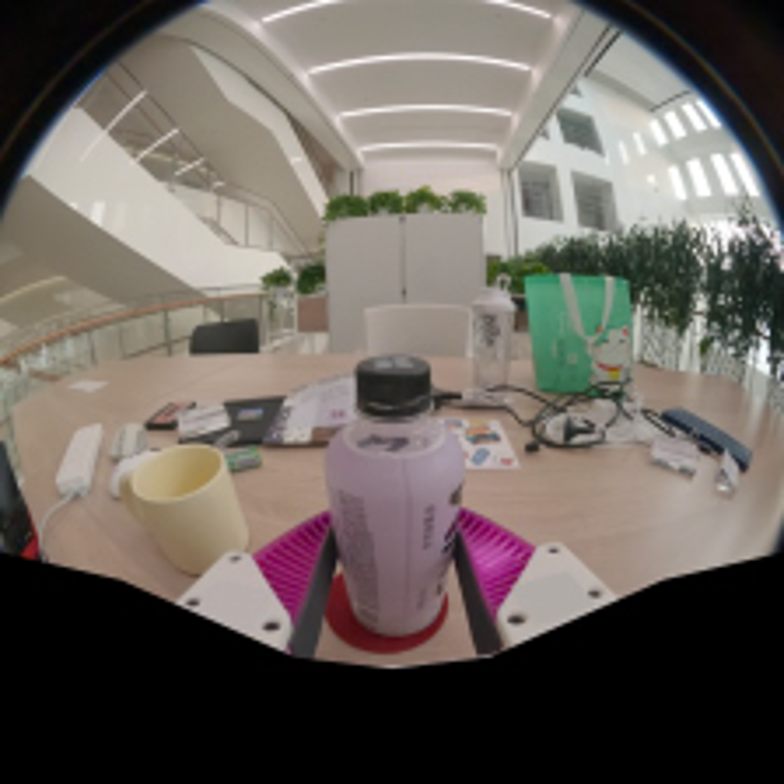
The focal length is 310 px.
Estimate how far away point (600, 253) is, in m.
2.927
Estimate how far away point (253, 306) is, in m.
4.479
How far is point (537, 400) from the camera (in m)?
0.566
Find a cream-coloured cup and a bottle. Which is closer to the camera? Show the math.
Cream-coloured cup: pixel (187, 498), depth ≈ 16.8 cm
Bottle: pixel (397, 474), depth ≈ 9.9 cm
Comparison: 9.9 < 16.8
Closer: bottle
